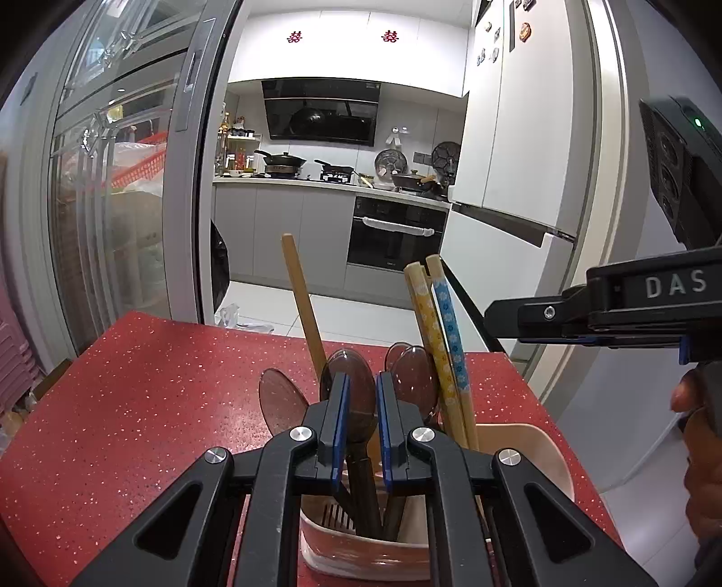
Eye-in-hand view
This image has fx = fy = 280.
Please compare the surface at (282, 443) and the surface at (242, 120) and say which is nearer to the camera. Reply in plain English.
The surface at (282, 443) sits closer.
how far is it the surface at (242, 120) to the surface at (394, 80)
Reply in plain English.
About 1349mm, straight-line.
In this picture, how far from the camera is the surface at (595, 219)? Reply in plain English.
Somewhere near 294mm.
Please compute the straight-line distance between the surface at (595, 219) and the surface at (282, 443). Reply in plain English.
Straight line: 468mm.
From the surface at (190, 304), how far is the surface at (278, 168)? Reply in plain English.
Just about 1717mm.
